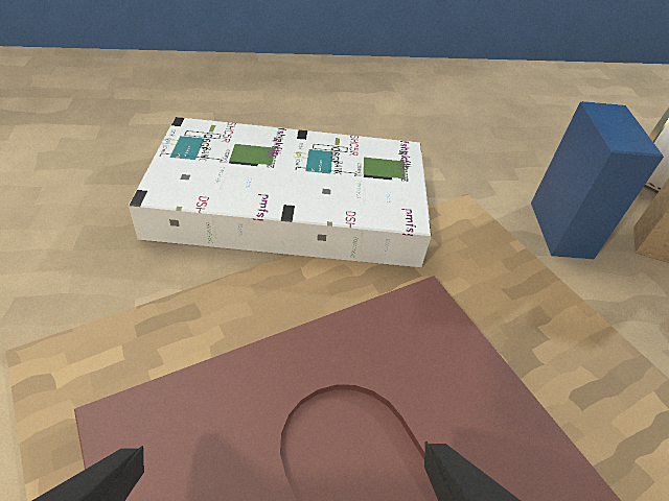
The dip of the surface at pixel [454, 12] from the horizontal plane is 90 deg.
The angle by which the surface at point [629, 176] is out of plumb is 0 deg.
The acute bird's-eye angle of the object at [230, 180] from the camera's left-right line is 3 deg.
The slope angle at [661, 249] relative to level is 90 deg.
